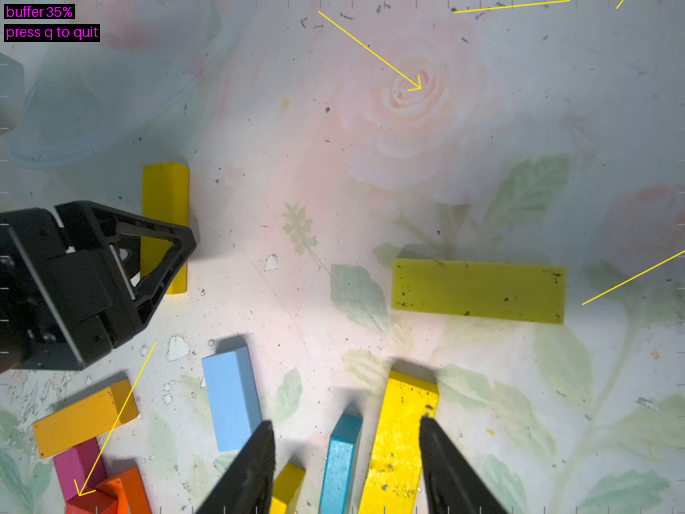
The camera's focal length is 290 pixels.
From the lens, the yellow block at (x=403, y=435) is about 16.7 centimeters away.
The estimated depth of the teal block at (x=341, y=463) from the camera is 16.2 centimeters.
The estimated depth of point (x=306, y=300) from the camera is 19.8 centimeters.
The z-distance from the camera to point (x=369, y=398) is 18.7 centimeters.
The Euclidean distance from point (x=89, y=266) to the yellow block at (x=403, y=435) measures 17.9 centimeters.
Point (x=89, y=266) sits 12.4 centimeters from the camera.
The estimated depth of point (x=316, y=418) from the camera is 19.4 centimeters.
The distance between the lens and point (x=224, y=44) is 22.3 centimeters.
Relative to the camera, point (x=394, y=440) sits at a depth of 16.8 centimeters.
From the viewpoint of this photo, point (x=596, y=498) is 15.7 centimeters away.
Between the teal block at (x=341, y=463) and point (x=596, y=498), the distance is 14.0 centimeters.
